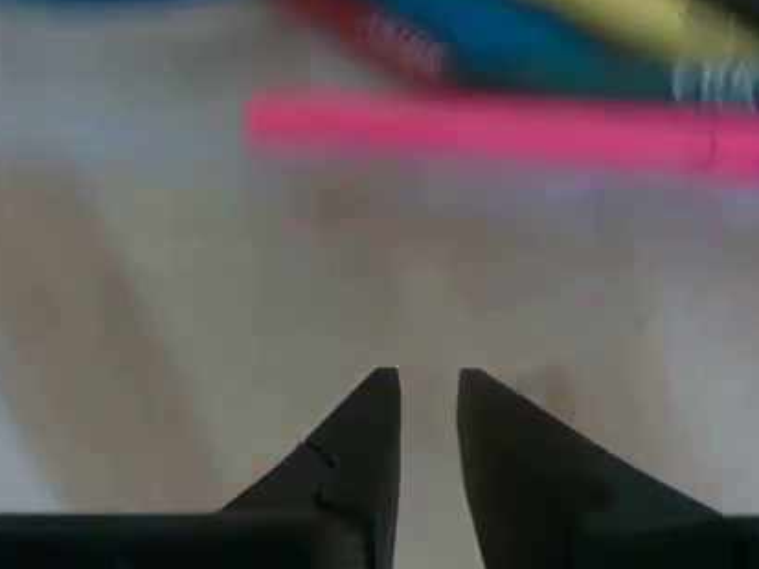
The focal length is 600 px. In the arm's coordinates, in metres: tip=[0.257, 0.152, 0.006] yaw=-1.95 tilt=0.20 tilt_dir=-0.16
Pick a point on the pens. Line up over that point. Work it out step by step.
Pens: at (572, 129)
Going straight down, the gripper lands at: (425, 362)
Gap right in the image ≈ 0.026 m
Gap up in the image ≈ 0.048 m
Image right, in the arm's axes = (cos(yaw), sin(yaw)) = (cos(-1.95), sin(-1.95)) = (-0.370, -0.929)
Image up, in the arm's axes = (-sin(yaw), cos(yaw)) = (0.929, -0.370)
Move = gap right · image right + gap up · image up = 0.026 · (-0.370, -0.929) + 0.048 · (0.929, -0.370) = (0.035, -0.042) m
New position = tip + move = (0.257, 0.152) + (0.035, -0.042) = (0.292, 0.110) m
Distance to move = √(0.035² + (-0.042)²) = 0.055 m
Lined up to begin with (within 0.02 m)? 0.055 ≥ 0.02, so no
